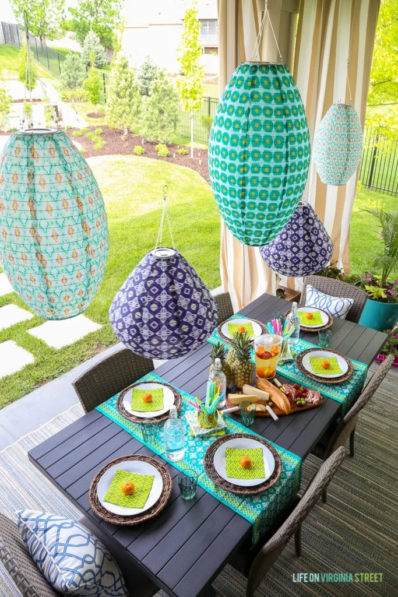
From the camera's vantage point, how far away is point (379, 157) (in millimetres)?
6309

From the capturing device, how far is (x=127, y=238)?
591 centimetres

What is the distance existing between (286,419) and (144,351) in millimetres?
1000

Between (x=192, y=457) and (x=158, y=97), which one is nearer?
(x=192, y=457)

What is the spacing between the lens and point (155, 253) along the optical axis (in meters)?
1.54

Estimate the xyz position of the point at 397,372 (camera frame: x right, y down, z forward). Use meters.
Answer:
(1.64, 0.61, 3.87)

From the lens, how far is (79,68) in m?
4.32

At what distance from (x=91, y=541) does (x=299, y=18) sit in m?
3.98

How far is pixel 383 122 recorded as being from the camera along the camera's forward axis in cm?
486

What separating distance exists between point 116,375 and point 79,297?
1.29 metres

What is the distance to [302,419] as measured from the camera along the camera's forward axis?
223 cm

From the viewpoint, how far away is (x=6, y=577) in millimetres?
2363

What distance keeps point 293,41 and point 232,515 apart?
350 centimetres

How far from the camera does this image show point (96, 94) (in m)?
4.86

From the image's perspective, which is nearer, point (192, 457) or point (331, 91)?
point (192, 457)

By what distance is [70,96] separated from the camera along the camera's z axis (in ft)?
14.8

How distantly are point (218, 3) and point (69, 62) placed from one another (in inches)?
61.6

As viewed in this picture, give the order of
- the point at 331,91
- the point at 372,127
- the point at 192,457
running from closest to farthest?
the point at 192,457
the point at 331,91
the point at 372,127

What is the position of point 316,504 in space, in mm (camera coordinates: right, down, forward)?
(682, 1190, 2707)

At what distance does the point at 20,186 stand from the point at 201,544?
135 centimetres

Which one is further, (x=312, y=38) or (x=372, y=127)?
(x=372, y=127)

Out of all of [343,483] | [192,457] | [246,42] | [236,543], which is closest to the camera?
[236,543]

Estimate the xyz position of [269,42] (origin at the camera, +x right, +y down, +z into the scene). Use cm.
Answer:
(52, -188, 345)
